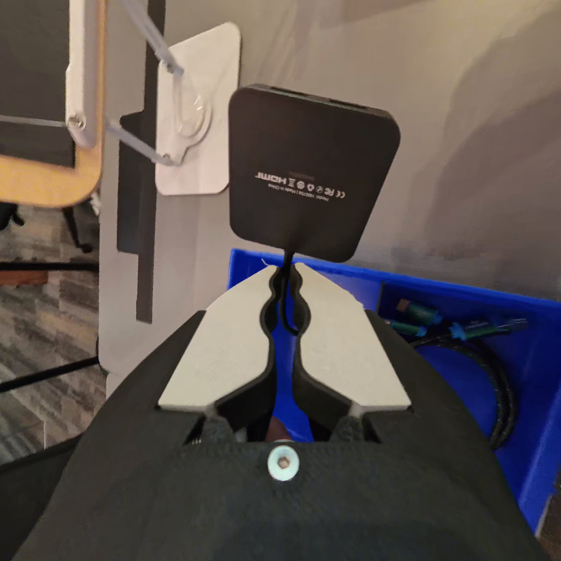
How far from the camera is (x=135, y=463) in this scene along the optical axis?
5.2 cm

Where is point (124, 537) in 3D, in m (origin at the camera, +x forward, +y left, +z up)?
(0.040, 0.025, -0.041)

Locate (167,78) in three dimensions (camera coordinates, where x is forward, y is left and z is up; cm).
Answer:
(42.4, 18.2, 32.6)

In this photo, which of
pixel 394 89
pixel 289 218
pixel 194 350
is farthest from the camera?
pixel 394 89

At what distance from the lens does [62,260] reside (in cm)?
208.1

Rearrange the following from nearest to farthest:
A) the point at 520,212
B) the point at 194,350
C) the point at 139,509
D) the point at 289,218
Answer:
1. the point at 139,509
2. the point at 194,350
3. the point at 289,218
4. the point at 520,212

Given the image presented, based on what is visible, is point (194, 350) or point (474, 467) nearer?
point (474, 467)

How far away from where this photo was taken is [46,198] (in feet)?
0.85

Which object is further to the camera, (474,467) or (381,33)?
(381,33)

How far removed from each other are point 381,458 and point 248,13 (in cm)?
50.0

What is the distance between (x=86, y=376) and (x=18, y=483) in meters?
1.54

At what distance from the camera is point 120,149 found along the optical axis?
502 millimetres

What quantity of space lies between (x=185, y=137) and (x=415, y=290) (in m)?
0.40

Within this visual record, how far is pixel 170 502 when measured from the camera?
4.3 centimetres

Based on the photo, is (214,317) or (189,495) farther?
(214,317)

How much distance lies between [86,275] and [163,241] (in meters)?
1.90

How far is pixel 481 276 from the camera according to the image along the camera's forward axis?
0.789 feet

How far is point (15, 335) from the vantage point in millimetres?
2651

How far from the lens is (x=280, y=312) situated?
144 millimetres

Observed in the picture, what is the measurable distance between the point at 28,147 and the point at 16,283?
2.58 m

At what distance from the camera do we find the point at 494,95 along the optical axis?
231 mm

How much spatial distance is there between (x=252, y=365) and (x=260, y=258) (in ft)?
0.71

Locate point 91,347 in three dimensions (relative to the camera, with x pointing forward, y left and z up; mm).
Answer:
(1937, 1431, -516)
